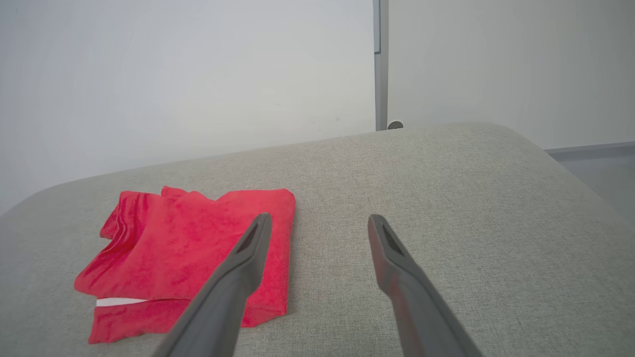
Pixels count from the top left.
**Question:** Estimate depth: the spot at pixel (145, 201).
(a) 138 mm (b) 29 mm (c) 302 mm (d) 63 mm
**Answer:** (c) 302 mm

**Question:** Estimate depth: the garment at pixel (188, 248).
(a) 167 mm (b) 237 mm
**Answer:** (b) 237 mm

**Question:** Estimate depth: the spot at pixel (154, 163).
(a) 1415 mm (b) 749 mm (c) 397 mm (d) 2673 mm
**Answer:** (b) 749 mm

